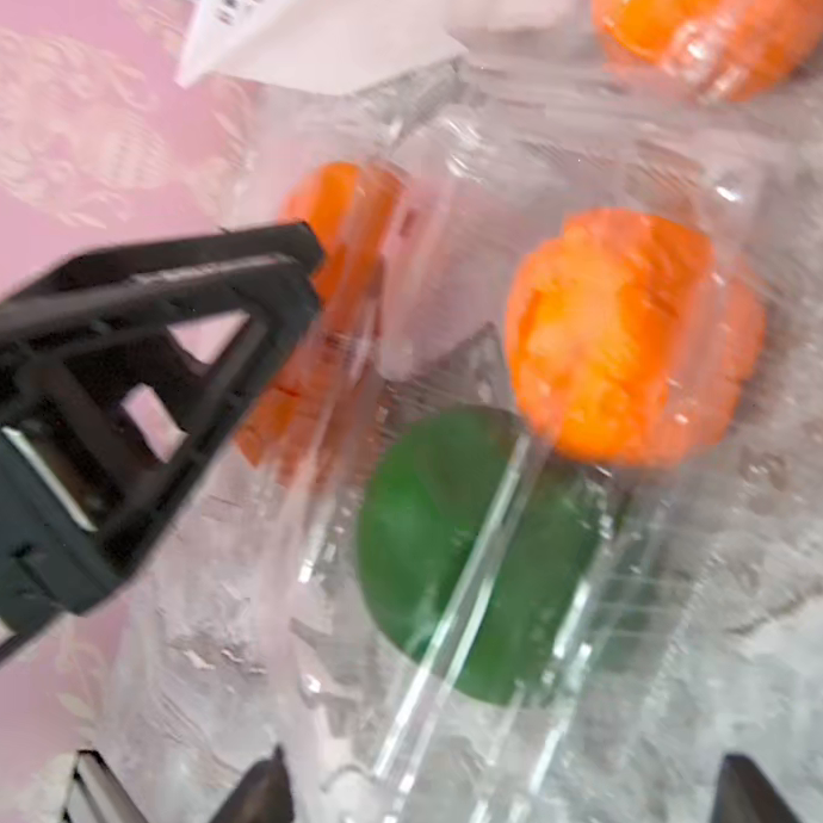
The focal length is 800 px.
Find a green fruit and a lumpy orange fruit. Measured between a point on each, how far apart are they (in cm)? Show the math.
Green fruit: pixel (444, 465), depth ≈ 19.9 cm
Lumpy orange fruit: pixel (635, 336), depth ≈ 18.5 cm
Offset across the image ≈ 5.4 cm
Depth offset = 19.9 − 18.5 = 1.4 cm
Total distance = √(offset across the image² + depth offset²) = √(5.4² + 1.4²) = 5.6 cm
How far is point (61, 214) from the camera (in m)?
0.779
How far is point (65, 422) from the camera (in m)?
0.190
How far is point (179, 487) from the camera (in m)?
0.199
